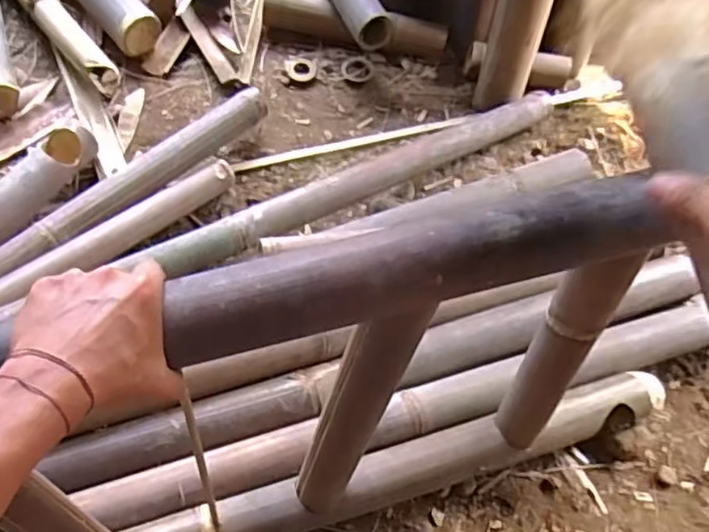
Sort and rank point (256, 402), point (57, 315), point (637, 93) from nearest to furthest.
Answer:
point (57, 315) < point (637, 93) < point (256, 402)

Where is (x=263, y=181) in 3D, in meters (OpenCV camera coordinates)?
(-0.156, -0.139, 1.063)

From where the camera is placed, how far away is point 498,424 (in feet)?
2.624

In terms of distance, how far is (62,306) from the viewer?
0.360 meters

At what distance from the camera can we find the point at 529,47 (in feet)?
3.693

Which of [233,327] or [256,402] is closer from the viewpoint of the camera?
[233,327]

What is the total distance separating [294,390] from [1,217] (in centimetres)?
49.8

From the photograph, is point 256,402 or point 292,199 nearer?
point 256,402

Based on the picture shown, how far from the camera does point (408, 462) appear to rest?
2.473 feet

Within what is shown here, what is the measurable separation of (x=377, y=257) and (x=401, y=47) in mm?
871

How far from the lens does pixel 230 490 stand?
2.274 feet

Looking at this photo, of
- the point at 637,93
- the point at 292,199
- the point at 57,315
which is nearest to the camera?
the point at 57,315

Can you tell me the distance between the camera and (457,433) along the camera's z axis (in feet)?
2.611

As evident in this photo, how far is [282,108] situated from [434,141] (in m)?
0.282

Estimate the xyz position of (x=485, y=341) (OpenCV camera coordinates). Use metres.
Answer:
(0.168, 0.104, 0.886)

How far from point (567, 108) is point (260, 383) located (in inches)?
30.37

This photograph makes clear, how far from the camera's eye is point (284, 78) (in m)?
1.184

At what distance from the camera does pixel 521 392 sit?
2.415 feet

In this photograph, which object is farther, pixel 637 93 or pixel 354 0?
pixel 354 0

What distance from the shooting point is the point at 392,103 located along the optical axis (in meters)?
1.195

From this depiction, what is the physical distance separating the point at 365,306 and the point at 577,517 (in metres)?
0.534

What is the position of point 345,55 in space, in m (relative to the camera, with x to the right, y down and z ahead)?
(-0.026, -0.389, 1.242)

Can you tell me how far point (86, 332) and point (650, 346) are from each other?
0.765m
